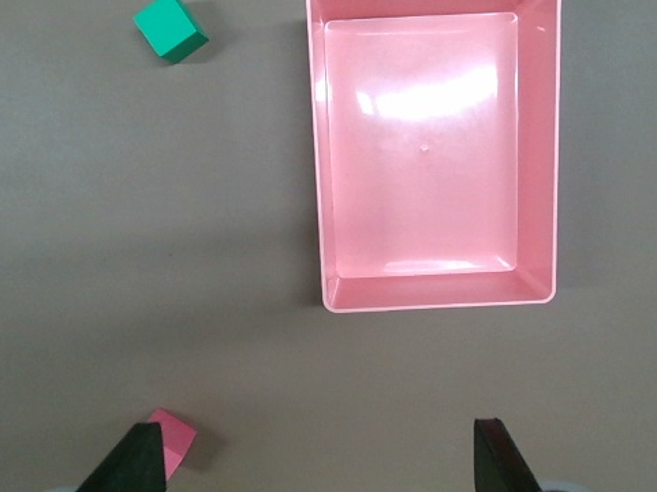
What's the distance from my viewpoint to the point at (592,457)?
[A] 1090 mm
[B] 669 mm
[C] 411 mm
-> [B] 669 mm
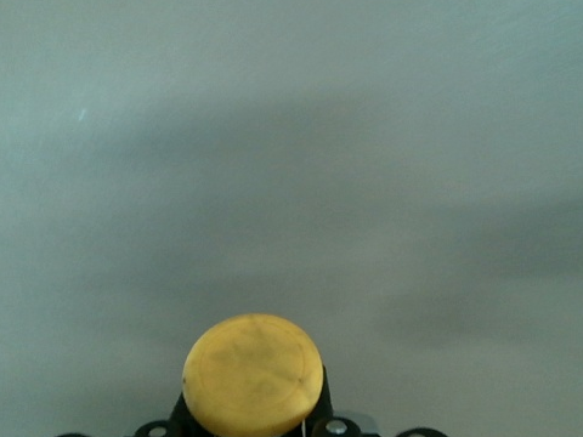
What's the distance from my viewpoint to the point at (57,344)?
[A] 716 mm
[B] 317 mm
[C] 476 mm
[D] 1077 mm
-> [B] 317 mm
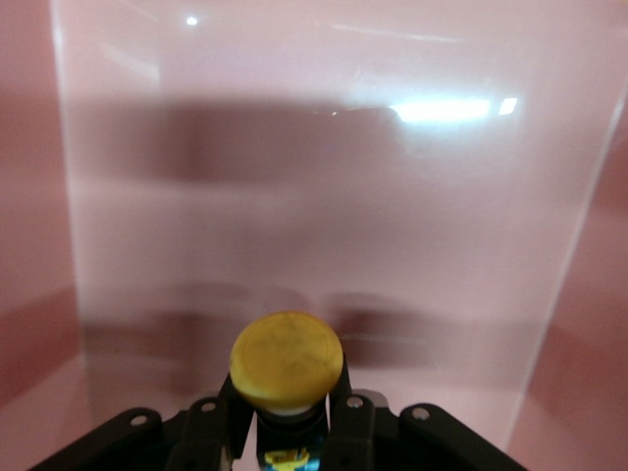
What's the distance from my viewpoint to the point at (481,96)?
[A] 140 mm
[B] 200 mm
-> [A] 140 mm
